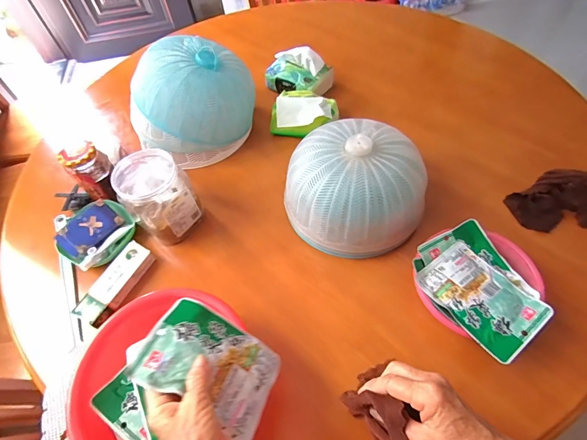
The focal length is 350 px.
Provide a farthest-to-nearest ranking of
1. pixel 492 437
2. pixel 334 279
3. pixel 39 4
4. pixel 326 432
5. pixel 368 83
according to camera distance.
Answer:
pixel 39 4 > pixel 368 83 > pixel 334 279 > pixel 326 432 > pixel 492 437

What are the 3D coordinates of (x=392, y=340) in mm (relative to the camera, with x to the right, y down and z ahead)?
(144, 177, 515)

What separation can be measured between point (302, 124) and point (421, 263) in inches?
14.21

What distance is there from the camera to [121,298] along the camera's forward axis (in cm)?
57.1

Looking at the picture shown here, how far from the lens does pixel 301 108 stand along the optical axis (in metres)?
0.71

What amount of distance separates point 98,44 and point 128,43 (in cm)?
18.1

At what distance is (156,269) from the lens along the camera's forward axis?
0.61 metres

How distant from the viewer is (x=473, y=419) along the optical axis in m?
0.30

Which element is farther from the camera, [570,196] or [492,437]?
[570,196]

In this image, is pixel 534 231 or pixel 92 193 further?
pixel 92 193

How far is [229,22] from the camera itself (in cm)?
106.2

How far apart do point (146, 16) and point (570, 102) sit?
2321mm

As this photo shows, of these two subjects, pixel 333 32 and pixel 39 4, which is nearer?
pixel 333 32

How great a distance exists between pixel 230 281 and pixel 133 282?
0.16m

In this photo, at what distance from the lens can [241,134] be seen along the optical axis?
2.422 ft

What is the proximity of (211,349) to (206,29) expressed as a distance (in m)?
1.00

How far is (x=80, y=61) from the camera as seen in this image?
92.64 inches

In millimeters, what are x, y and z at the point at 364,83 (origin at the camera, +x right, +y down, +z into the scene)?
(173, -332, 856)

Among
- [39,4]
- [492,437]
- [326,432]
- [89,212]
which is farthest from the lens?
[39,4]

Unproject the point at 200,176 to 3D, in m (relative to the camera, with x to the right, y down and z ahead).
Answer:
(-0.194, -0.091, 0.731)

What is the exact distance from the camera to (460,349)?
500 millimetres

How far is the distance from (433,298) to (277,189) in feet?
1.11

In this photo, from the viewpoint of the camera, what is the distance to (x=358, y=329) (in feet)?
1.72
